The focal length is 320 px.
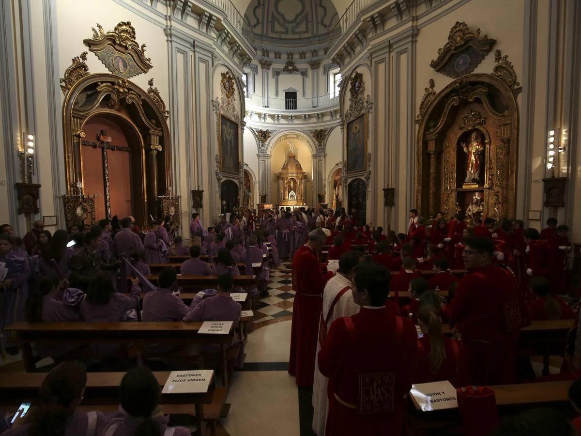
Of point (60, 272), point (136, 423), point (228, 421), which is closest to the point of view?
point (136, 423)

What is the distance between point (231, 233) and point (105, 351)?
6.84 m

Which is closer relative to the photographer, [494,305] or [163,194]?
[494,305]

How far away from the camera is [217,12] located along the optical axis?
41.2 ft

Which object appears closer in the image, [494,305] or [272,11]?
[494,305]

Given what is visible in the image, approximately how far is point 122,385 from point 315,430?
1929 mm

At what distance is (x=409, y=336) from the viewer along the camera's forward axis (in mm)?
1803

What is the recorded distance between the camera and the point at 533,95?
8130mm

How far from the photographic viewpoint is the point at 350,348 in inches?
69.4

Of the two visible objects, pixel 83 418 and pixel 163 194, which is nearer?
pixel 83 418

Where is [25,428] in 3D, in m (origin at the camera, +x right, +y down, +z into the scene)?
(-1.26, 1.00, 1.57)

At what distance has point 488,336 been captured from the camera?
8.78ft

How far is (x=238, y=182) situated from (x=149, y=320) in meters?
13.0

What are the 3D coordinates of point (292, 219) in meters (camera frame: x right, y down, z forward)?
(0.08, 0.07, 13.29)

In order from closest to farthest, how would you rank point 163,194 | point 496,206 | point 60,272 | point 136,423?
point 136,423 → point 60,272 → point 496,206 → point 163,194

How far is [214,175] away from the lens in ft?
44.5

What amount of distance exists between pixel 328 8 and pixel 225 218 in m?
17.1

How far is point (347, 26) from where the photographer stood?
50.3 ft

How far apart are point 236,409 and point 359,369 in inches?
91.8

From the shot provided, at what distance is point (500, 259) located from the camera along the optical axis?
19.2 ft

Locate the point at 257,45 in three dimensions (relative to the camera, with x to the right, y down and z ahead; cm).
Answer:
(-228, -1191, 2245)

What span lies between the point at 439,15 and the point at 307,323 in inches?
449

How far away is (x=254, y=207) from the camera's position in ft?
76.4
